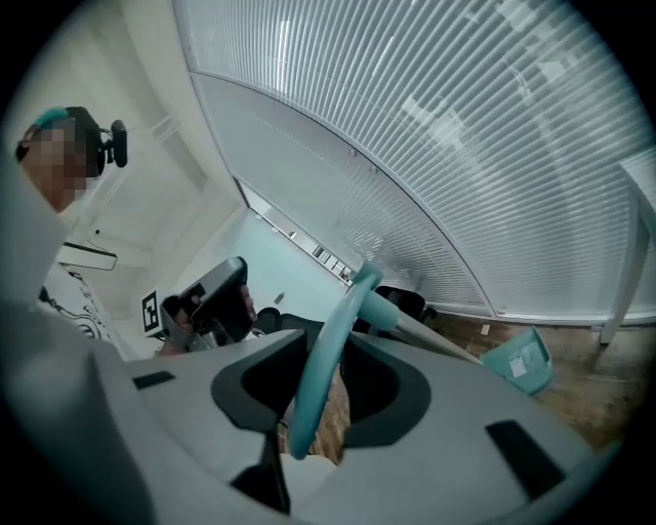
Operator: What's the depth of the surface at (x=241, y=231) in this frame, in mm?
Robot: 2137 millimetres
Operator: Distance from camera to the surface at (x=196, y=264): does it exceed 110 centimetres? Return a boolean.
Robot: True
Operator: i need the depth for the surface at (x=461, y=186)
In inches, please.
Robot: 14.0 inches
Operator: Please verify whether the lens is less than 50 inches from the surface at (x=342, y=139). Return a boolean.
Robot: True
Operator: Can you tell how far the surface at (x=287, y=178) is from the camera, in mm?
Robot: 933 millimetres
